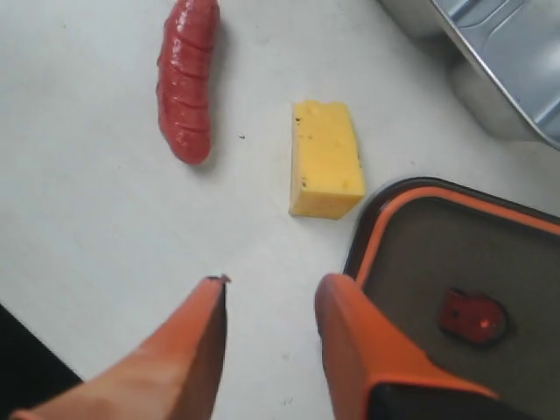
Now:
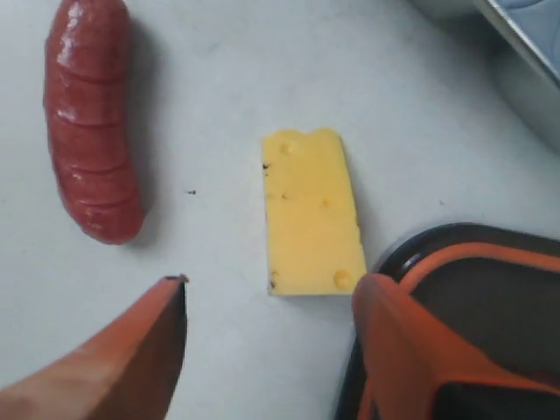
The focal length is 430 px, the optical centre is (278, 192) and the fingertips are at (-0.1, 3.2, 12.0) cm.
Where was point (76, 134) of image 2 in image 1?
[180, 78]
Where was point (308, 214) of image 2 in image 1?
[326, 149]
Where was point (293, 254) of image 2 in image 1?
[317, 169]
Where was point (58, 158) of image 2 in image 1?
[166, 93]
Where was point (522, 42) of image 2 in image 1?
[470, 52]
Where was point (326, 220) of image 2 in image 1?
[338, 154]
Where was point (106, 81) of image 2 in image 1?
[202, 49]
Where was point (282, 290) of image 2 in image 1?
[310, 187]
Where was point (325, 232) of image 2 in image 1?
[337, 159]
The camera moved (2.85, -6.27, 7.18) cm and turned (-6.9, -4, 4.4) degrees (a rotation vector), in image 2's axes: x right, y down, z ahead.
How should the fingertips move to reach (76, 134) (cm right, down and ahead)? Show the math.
In image 1: (180, 78)
Lens distortion: small
Corrected for the turn = (180, 78) rotated by (6.9, 4, -4.4) degrees = (197, 30)
Parallax in x = 197 - 76 = 121 px
Pixels from centre = 197 - 278 = -81 px
Depth = (focal length · move right - pixels from centre · move ahead) / parallax = (430 · 2.85 - (-81) · 7.18) / 121 = (1225.5 - (-581.58)) / 121 = 1807.08 / 121 = 14.9 cm
Right of the camera = (x - centre x) · depth / focal length = (76 - 278) · 14.9 / 430 = -7.0 cm
Down from the camera = (y - centre y) · depth / focal length = (134 - 192) · 14.9 / 430 = -2.0 cm
From the fingertips = (right, down, depth) - fingertips = (-7.0, -2.0, 14.9) - (-0.1, 3.2, 12.0) = (-6.9, -5.2, 2.9) cm
Between the fingers? no
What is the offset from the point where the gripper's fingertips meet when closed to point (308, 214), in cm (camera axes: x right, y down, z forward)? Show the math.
In image 1: (326, 149)
Lens distortion: small
Corrected for the turn = (326, 149) rotated by (6.9, 4, -4.4) degrees = (352, 90)
Parallax in y = 90 - 214 = -124 px
Pixels from centre = 90 - 192 = -102 px
Depth = (focal length · move down - pixels from centre · move ahead) / parallax = (430 · (-6.27) - (-102) · 7.18) / (-124) = (-2696.1 - (-732.36)) / (-124) = -1963.74 / (-124) = 15.8 cm
Right of the camera = (x - centre x) · depth / focal length = (308 - 278) · 15.8 / 430 = 1.1 cm
Down from the camera = (y - centre y) · depth / focal length = (214 - 192) · 15.8 / 430 = 0.8 cm
From the fingertips = (right, down, depth) - fingertips = (1.1, 0.8, 15.8) - (-0.1, 3.2, 12.0) = (1.2, -2.4, 3.8) cm
Between the fingers? no
